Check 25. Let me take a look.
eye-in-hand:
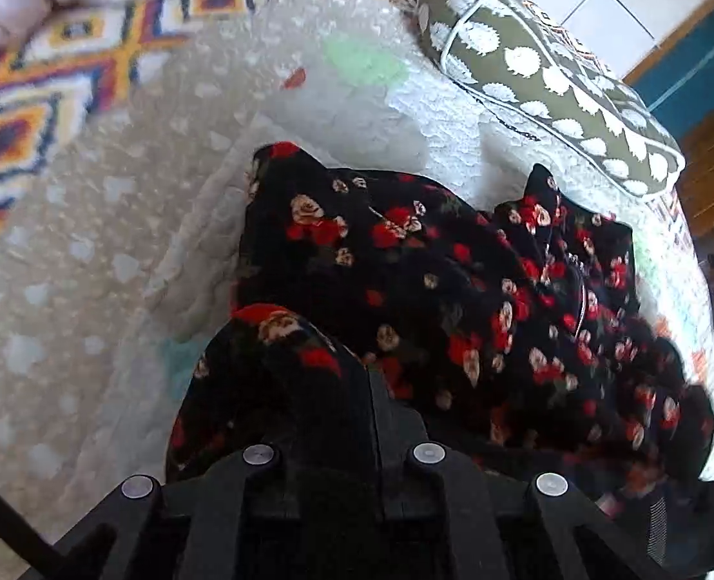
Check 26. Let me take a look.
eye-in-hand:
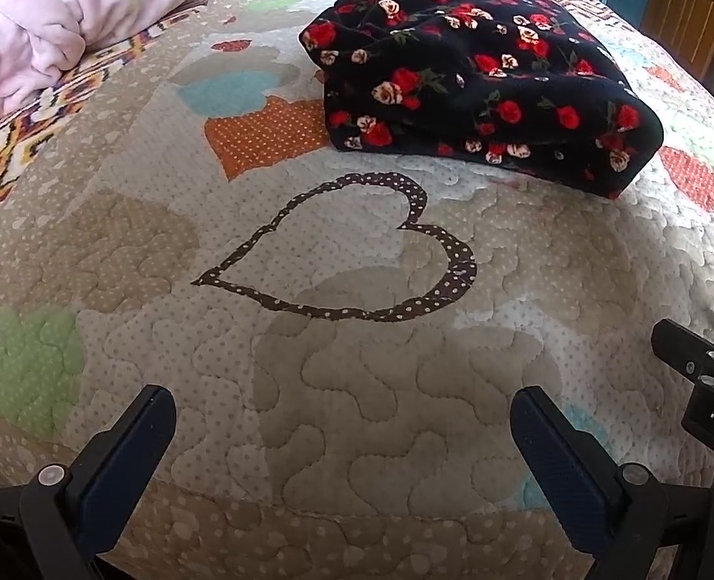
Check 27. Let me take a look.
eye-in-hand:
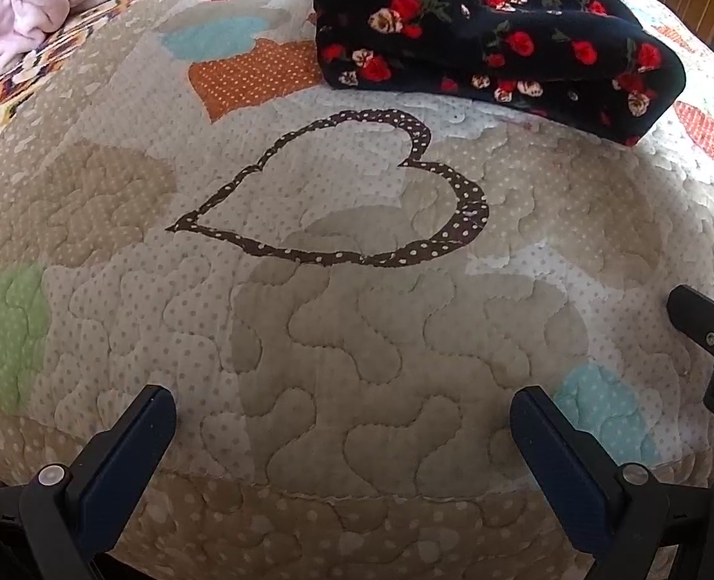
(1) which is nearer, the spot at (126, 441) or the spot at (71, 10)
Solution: the spot at (126, 441)
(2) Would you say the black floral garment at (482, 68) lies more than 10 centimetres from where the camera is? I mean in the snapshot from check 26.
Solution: yes
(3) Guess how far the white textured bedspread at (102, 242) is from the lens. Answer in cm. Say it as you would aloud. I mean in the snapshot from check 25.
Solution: sixteen centimetres
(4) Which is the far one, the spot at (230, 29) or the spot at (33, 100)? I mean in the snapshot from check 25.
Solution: the spot at (230, 29)
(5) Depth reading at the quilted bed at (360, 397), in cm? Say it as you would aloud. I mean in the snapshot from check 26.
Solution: fifteen centimetres
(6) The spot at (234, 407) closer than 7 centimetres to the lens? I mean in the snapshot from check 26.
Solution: no
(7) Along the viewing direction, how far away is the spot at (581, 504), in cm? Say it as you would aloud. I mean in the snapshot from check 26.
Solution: seven centimetres
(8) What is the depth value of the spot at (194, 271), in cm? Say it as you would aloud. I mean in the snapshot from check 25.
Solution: eighteen centimetres
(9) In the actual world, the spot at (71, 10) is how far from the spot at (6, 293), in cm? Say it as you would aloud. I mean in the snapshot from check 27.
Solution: fifty-one centimetres
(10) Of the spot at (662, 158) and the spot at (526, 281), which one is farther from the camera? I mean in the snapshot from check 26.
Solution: the spot at (662, 158)
